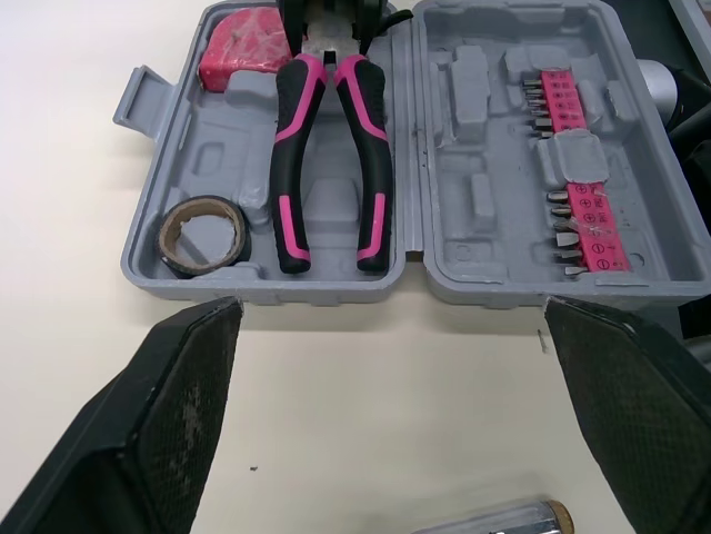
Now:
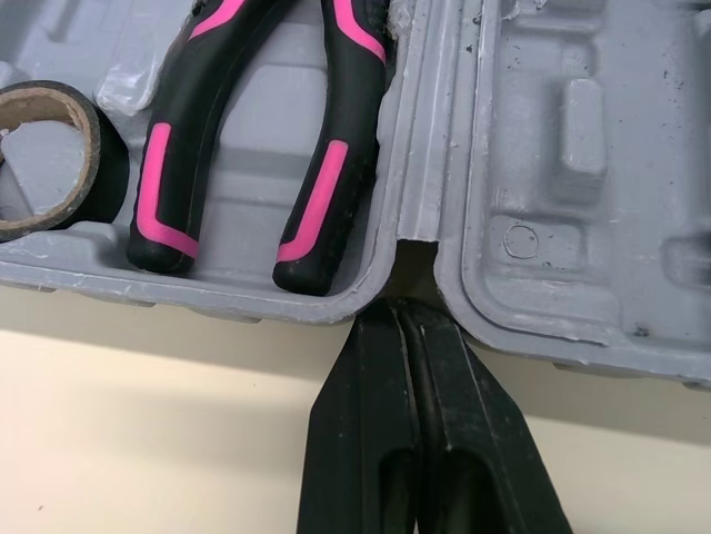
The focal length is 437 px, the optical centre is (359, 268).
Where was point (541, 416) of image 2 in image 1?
[486, 336]
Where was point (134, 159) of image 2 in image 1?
[254, 232]
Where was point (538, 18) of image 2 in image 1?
[453, 146]
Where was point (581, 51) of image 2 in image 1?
[478, 159]
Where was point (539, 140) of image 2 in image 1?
[463, 204]
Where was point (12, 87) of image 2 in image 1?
[190, 199]
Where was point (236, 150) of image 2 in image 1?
[312, 222]
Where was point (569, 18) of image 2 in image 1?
[469, 145]
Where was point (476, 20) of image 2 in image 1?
[424, 152]
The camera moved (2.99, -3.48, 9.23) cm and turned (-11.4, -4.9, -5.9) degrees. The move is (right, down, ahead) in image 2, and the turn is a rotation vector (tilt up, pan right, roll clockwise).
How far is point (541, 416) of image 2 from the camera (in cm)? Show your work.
Same point in image 1: (486, 336)
Lens distortion: small
Corrected for the turn = (486, 336) rotated by (11.4, 4.9, 5.9) degrees = (522, 264)
Shift in y = 264 - 416 = -152 px
Pixels from centre = 264 - 268 = -4 px
Depth = (focal length * move down - pixels from centre * move ahead) / shift = (437 * (-3.48) - (-4) * 9.23) / (-152) = (-1520.76 - (-36.92)) / (-152) = -1483.84 / (-152) = 9.8 cm
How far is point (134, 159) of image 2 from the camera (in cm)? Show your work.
Same point in image 1: (254, 232)
Lens distortion: small
Corrected for the turn = (254, 232) rotated by (11.4, 4.9, 5.9) degrees = (298, 134)
Shift in x = 298 - 134 = 164 px
Pixels from centre = 298 - 359 = -61 px
Depth = (focal length * move right - pixels from centre * move ahead) / shift = (437 * 2.99 - (-61) * 9.23) / 164 = (1306.63 - (-563.03)) / 164 = 1869.66 / 164 = 11.4 cm
